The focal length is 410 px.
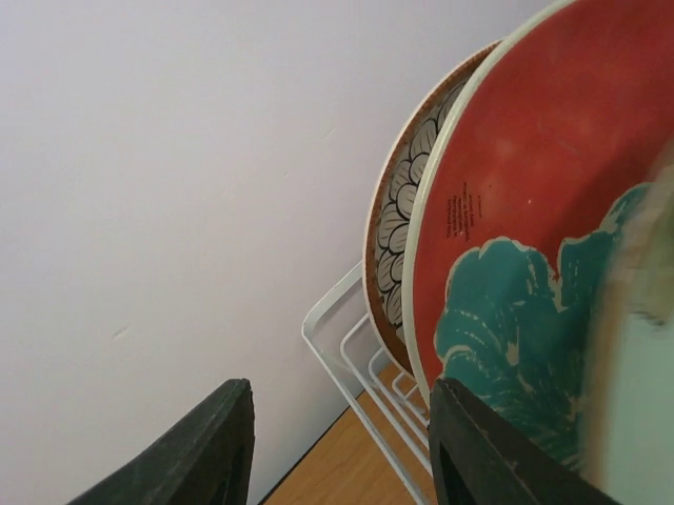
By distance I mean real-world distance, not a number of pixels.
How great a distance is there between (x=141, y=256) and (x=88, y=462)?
0.17 m

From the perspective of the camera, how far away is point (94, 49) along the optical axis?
0.810 feet

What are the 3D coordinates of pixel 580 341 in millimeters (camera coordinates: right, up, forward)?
(109, -39, 180)

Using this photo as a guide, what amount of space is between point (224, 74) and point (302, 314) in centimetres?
19.5

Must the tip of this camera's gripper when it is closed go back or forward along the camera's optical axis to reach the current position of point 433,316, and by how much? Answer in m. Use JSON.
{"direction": "forward", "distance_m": 0.052}

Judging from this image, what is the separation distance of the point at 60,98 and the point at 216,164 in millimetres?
99

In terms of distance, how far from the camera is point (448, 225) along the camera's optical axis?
0.14 m

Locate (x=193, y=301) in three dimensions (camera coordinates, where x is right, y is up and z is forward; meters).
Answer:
(-0.106, -0.036, 0.310)

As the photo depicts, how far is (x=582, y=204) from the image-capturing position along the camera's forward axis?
6.72 inches

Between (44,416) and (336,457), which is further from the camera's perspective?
(336,457)

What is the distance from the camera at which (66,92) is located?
0.25 metres

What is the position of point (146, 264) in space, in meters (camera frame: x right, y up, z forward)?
(-0.132, -0.008, 0.290)

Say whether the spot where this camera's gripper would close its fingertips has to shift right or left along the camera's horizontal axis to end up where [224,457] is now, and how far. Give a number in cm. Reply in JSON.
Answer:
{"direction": "left", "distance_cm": 2.1}

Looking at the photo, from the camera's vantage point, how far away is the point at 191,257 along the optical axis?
11.86 inches

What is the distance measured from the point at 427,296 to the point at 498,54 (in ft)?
0.27

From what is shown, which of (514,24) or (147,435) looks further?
(514,24)

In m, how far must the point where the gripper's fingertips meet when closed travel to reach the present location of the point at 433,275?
0.07

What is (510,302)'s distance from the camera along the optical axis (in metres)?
0.17

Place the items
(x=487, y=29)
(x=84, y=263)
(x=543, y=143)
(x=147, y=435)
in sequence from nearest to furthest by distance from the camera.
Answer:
(x=543, y=143) < (x=84, y=263) < (x=147, y=435) < (x=487, y=29)

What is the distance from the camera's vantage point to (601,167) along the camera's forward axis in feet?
0.55

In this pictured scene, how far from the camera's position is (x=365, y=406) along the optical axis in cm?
36.5

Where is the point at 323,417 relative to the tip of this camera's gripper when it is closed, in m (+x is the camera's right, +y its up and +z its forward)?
(-0.011, -0.120, 0.294)

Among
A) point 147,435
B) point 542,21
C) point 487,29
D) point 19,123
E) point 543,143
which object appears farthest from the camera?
point 487,29

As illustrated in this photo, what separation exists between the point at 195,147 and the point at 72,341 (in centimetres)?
15.9

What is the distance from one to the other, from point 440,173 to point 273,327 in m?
0.24

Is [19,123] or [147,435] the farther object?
[147,435]

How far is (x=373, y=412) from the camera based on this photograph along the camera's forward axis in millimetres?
354
